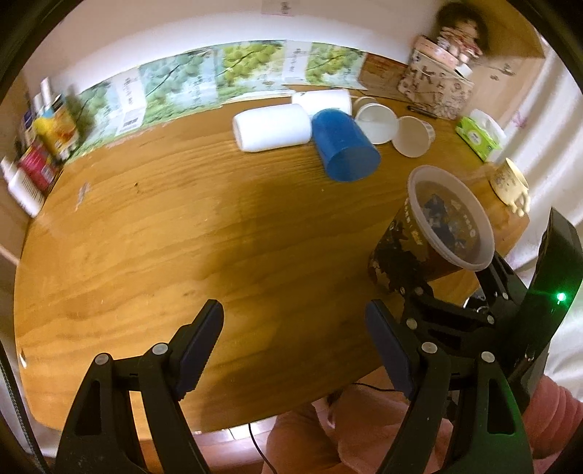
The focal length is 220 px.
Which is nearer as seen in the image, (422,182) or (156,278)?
(422,182)

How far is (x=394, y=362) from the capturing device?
74mm

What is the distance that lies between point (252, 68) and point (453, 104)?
0.571 m

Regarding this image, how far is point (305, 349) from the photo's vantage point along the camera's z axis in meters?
0.179

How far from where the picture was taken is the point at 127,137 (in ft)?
0.914

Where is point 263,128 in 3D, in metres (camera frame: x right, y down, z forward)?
(-0.034, -0.139, 0.242)

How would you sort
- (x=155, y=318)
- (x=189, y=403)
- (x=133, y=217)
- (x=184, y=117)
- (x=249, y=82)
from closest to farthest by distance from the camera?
(x=189, y=403), (x=155, y=318), (x=133, y=217), (x=184, y=117), (x=249, y=82)

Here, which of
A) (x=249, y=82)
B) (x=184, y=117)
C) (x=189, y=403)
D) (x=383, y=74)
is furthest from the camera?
(x=383, y=74)

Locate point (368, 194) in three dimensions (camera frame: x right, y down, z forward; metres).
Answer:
(0.099, -0.063, 0.271)

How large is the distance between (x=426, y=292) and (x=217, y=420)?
7.54 inches

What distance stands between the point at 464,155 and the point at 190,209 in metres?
0.596

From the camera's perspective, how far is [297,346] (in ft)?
0.589

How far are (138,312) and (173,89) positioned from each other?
1.401 feet

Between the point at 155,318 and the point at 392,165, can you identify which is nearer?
the point at 155,318

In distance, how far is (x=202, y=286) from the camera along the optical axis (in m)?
0.193

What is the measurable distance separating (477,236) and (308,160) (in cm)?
22.3

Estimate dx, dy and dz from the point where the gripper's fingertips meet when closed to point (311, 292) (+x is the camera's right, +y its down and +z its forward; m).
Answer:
(0.018, 0.011, 0.073)

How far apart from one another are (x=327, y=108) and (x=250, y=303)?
27.7cm

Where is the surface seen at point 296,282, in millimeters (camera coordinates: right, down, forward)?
(5, 36, 207)

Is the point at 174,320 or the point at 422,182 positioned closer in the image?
the point at 422,182

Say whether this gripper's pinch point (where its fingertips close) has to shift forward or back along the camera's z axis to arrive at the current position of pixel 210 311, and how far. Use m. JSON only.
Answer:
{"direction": "back", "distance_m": 0.032}

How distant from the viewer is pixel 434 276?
0.466 ft

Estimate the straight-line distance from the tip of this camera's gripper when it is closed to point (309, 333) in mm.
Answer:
73

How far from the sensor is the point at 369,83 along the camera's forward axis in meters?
0.479

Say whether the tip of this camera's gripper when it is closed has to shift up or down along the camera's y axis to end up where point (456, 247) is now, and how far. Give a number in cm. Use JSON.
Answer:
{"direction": "up", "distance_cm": 3.2}

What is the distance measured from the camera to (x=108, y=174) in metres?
0.238

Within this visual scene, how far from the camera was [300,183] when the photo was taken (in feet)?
0.863
